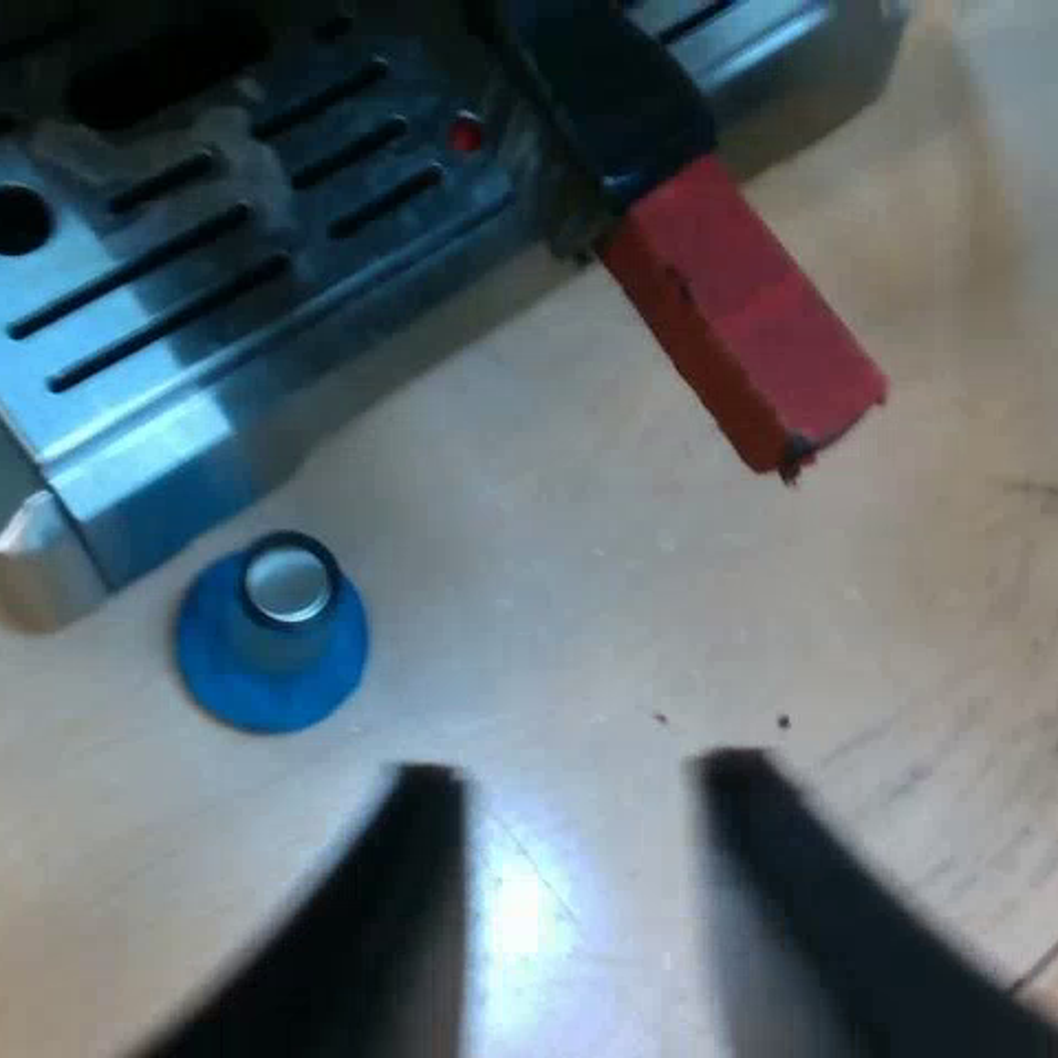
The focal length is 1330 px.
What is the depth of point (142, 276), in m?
0.325
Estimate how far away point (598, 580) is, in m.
0.395
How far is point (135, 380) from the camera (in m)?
0.318
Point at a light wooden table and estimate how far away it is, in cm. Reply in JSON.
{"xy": [979, 662], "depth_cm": 42.0}
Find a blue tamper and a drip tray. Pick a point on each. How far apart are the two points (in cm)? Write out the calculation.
Blue tamper: pixel (274, 635), depth ≈ 30.1 cm
Drip tray: pixel (164, 331), depth ≈ 32.3 cm
Offset across the image ≈ 7.8 cm
Depth offset = 32.3 - 30.1 = 2.2 cm
Distance = √(offset across the image² + depth offset²) = √(7.8² + 2.2²) = 8.1 cm
